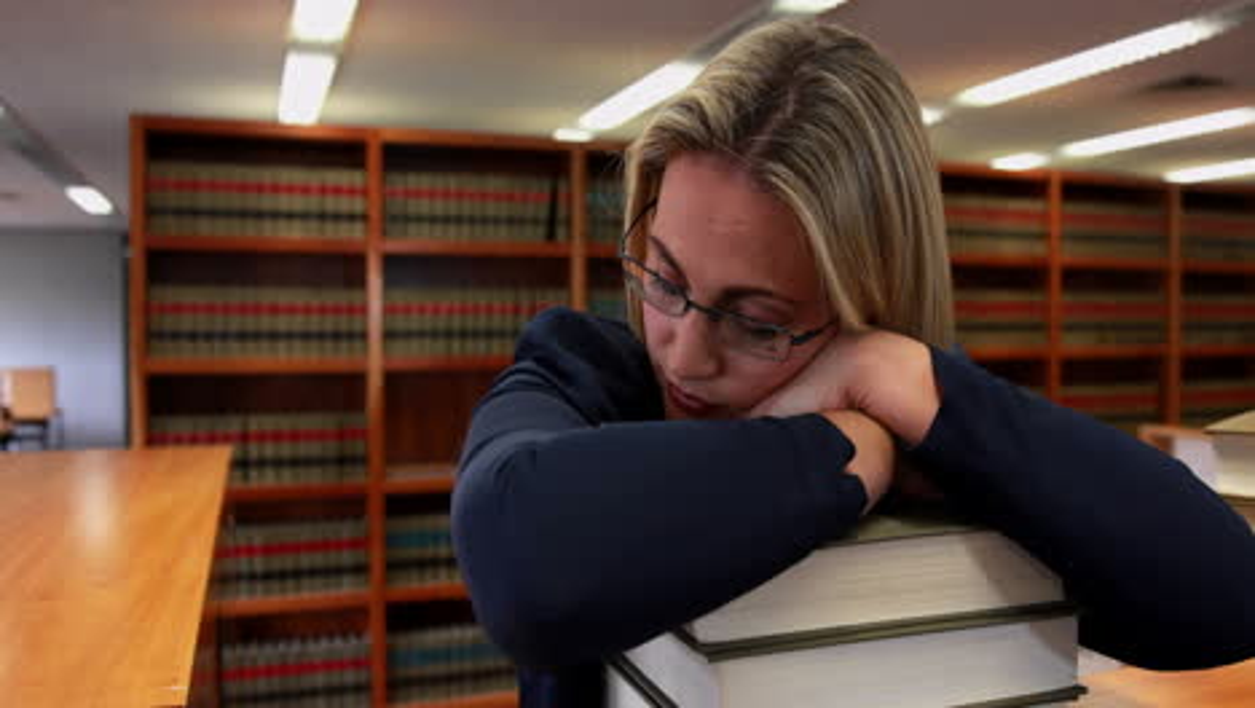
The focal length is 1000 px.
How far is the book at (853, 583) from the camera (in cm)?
51.1
